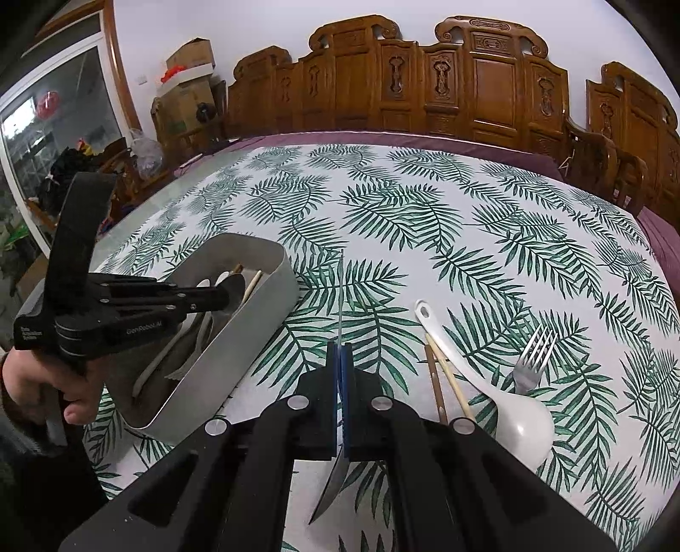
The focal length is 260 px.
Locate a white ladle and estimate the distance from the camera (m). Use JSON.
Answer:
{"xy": [502, 404], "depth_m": 0.144}

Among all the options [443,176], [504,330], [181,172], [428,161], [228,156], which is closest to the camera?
[504,330]

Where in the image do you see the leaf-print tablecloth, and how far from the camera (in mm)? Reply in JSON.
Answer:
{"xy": [425, 221], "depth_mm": 326}

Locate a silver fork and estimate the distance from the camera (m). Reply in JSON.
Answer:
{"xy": [534, 357], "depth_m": 0.172}

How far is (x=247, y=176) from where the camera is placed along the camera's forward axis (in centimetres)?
57.0

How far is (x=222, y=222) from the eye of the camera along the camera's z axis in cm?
41.3

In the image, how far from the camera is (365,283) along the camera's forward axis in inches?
10.36

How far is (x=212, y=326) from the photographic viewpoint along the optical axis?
0.245 metres

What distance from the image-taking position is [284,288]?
230mm

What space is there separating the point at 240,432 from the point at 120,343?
0.096 metres

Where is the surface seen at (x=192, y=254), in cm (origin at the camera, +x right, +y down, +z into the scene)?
(-16.3, -3.6, 25.9)

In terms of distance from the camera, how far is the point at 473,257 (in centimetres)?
26.6

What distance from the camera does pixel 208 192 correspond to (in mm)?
551

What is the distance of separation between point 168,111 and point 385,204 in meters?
1.993

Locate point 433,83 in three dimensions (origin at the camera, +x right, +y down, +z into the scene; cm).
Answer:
(43.1, -91.9, 86.0)

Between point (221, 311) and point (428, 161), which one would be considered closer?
point (221, 311)

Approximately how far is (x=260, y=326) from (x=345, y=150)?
0.527 meters

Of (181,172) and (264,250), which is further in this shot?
(181,172)

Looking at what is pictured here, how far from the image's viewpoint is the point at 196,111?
1.375 m

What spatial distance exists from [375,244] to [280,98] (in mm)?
1543
